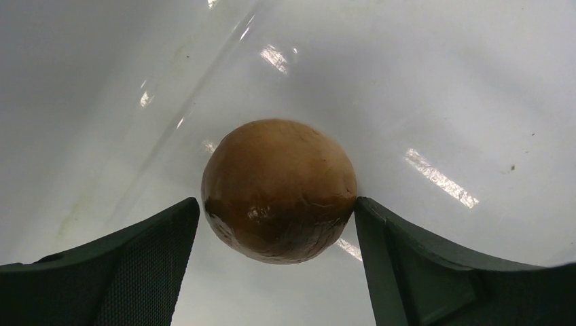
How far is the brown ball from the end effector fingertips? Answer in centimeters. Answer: 3.3 cm
